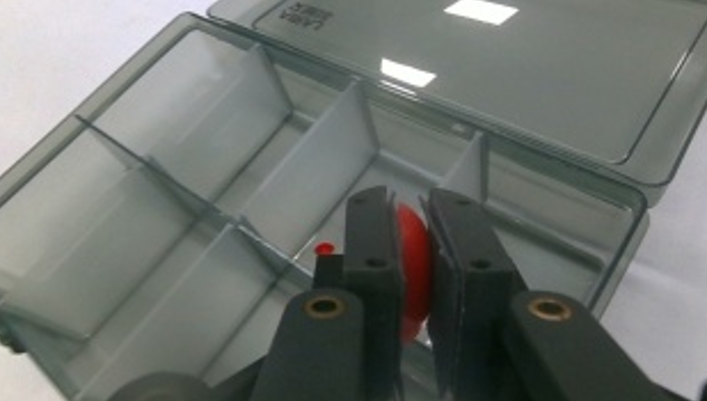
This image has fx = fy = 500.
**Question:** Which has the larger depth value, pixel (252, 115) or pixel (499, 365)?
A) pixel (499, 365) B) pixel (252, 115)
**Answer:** B) pixel (252, 115)

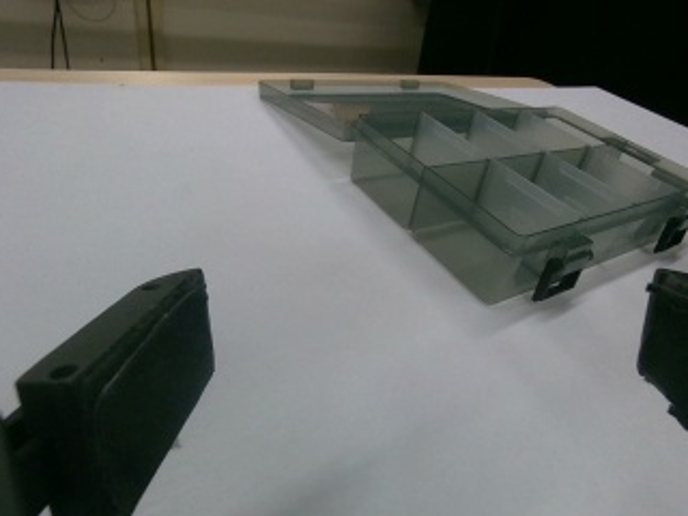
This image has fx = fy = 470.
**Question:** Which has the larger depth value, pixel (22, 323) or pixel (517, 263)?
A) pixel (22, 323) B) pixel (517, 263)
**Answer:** B) pixel (517, 263)

